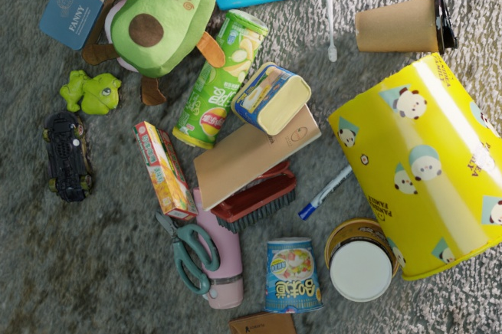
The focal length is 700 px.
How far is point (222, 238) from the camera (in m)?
1.113
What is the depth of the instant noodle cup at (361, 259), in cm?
107.7
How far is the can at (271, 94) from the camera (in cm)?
107.5
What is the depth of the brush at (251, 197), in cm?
109.5
